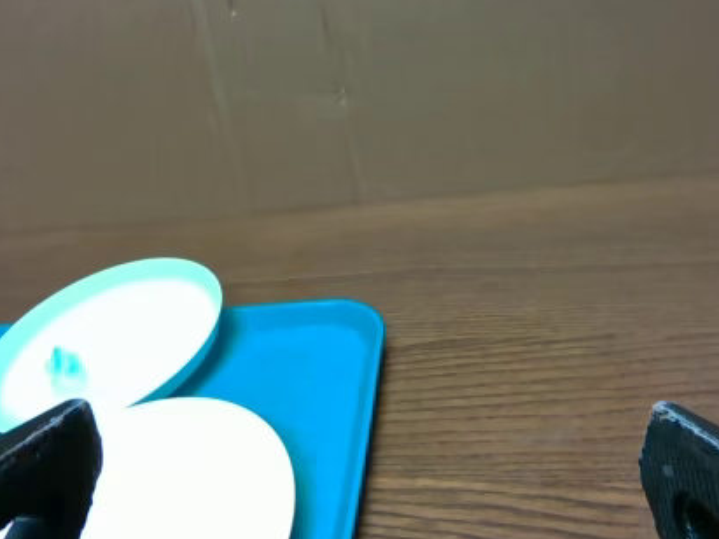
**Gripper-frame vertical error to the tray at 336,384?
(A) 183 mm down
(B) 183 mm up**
A

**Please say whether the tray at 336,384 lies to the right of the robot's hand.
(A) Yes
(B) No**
B

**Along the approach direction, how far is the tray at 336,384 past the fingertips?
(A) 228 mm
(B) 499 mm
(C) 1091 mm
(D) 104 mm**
A

